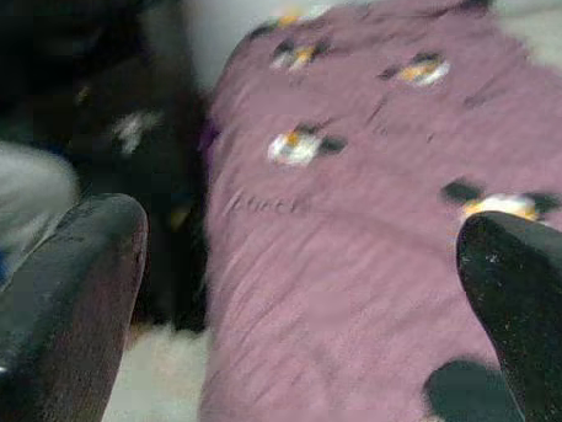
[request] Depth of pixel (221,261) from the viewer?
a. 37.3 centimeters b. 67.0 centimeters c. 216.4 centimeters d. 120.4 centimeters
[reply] b. 67.0 centimeters
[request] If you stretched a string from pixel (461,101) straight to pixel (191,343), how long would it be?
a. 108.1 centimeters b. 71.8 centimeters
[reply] b. 71.8 centimeters
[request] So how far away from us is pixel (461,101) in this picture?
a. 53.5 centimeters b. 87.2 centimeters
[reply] b. 87.2 centimeters
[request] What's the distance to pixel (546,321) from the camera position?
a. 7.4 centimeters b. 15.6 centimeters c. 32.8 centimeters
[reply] a. 7.4 centimeters
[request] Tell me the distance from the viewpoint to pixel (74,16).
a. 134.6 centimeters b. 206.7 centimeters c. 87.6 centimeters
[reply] c. 87.6 centimeters
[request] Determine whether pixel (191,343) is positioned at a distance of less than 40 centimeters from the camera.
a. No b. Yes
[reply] a. No
